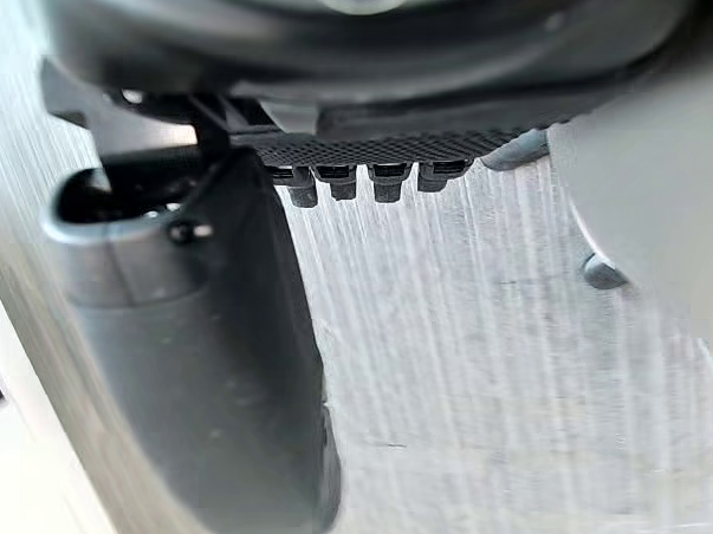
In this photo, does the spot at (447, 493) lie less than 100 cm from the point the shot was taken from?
yes
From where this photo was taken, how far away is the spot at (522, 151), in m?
about 0.537 m
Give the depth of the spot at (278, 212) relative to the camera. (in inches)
about 2.6 in
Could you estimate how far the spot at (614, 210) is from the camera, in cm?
about 12.4 cm
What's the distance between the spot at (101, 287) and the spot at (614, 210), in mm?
about 147 mm
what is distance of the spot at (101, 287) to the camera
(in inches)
about 1.8 in
